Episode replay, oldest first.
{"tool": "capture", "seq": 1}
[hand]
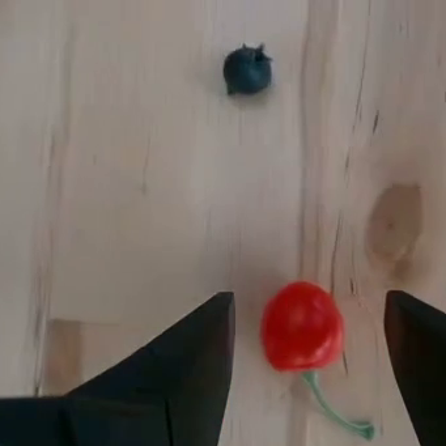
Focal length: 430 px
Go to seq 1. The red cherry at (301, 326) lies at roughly 11.2 centimeters from the camera.
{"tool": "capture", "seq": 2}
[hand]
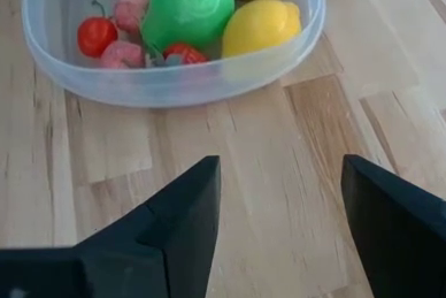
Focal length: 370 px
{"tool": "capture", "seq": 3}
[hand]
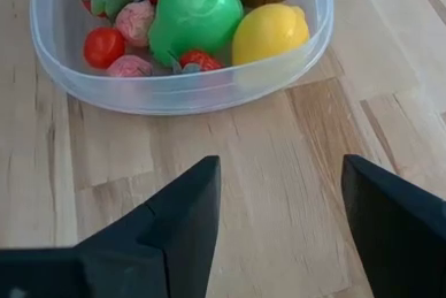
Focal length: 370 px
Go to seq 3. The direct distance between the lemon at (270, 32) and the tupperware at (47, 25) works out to 12.6 centimeters.
